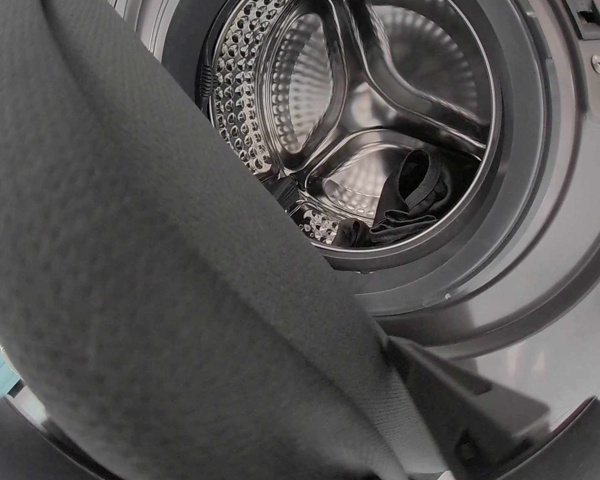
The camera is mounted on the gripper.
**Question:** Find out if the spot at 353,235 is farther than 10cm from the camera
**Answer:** Yes

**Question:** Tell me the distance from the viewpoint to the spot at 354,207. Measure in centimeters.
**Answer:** 46.6cm

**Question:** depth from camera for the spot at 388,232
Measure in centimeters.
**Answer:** 22.3cm

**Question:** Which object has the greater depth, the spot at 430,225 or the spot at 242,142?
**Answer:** The spot at 242,142

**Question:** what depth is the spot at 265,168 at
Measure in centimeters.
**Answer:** 49.0cm

